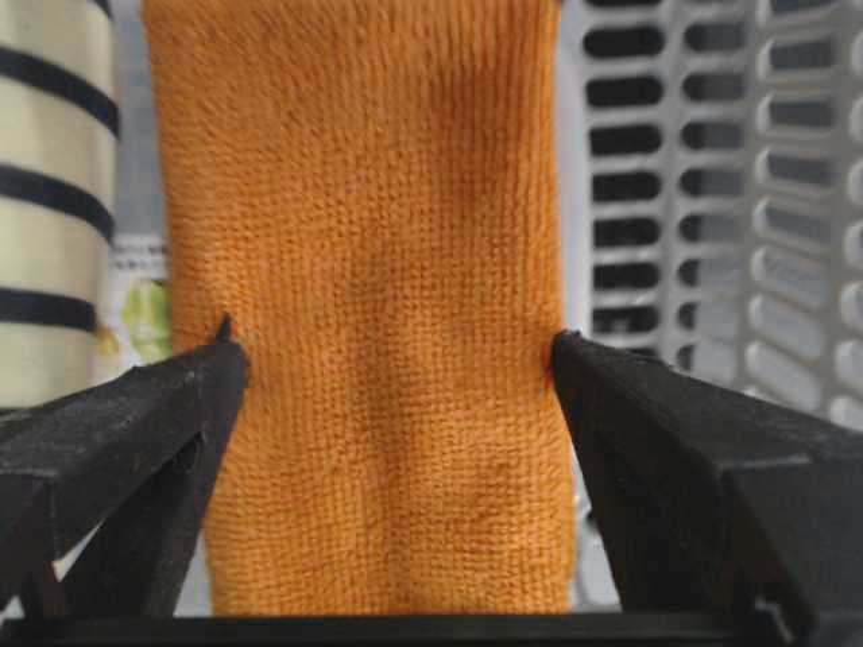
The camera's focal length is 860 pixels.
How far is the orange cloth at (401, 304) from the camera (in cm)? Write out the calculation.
True size ≈ 7.4 cm
Endpoints: (172, 312), (559, 300)
Apparent size = sqrt((559 - 172)^2 + (312 - 300)^2) = 387 px
Distance = focal length * true size / apparent size = 860 * 7.4 / 387 = 16.4 cm
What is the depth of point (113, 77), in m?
0.169
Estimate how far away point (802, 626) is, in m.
0.084
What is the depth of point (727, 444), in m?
0.102
